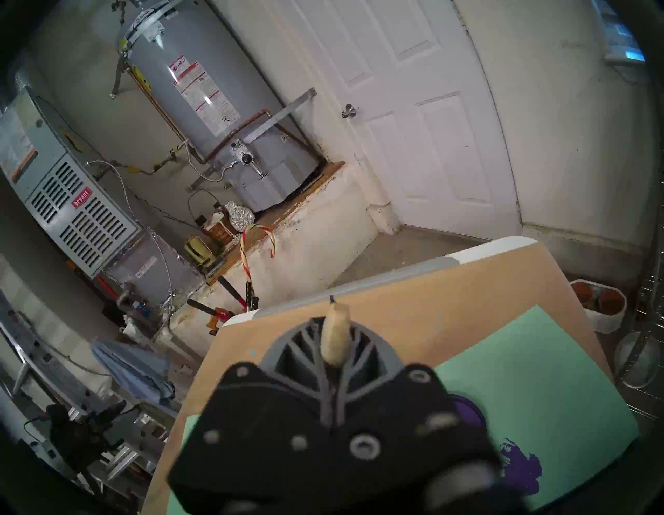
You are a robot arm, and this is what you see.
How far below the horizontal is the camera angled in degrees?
33°
